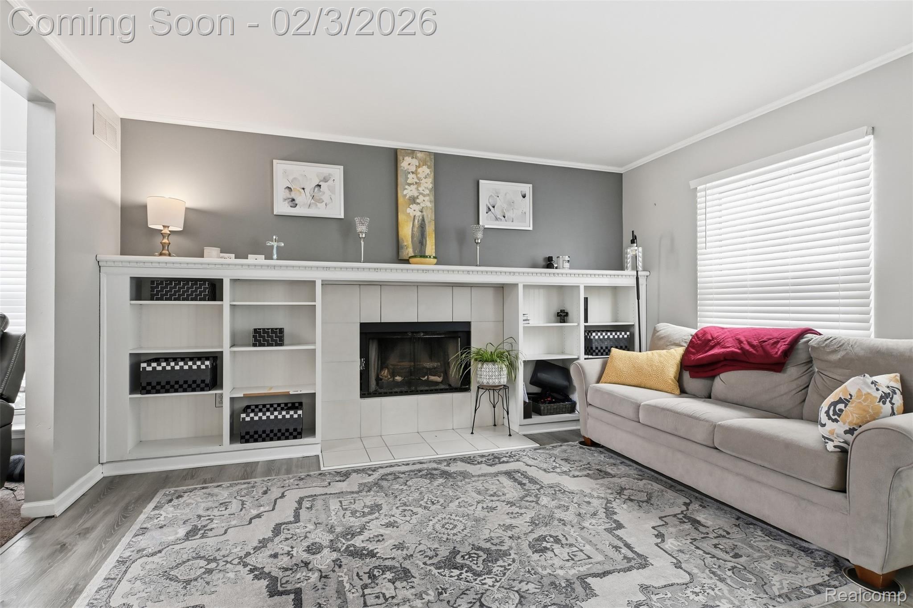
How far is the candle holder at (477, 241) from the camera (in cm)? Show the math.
Edge pixels: (477, 224), (477, 265)
True size ≈ 34.6 cm
Apparent size = 265 − 224 = 41 px
Focal length ≈ 460 px
Distance = focal length × true size ÷ apparent size = 460 × 34.6 ÷ 41 = 388.2 cm
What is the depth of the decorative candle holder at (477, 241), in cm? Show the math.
Edge pixels: (477, 224), (477, 265)
True size ≈ 34.5 cm
Apparent size = 265 − 224 = 41 px
Distance = focal length × true size ÷ apparent size = 460 × 34.5 ÷ 41 = 387.1 cm
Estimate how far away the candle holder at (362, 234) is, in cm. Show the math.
Edge pixels: (361, 216), (361, 262)
True size ≈ 35.3 cm
Apparent size = 262 − 216 = 46 px
Distance = focal length × true size ÷ apparent size = 460 × 35.3 ÷ 46 = 353.0 cm
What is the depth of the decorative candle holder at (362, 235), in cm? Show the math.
Edge pixels: (361, 216), (361, 262)
True size ≈ 35.2 cm
Apparent size = 262 − 216 = 46 px
Distance = focal length × true size ÷ apparent size = 460 × 35.2 ÷ 46 = 352.0 cm
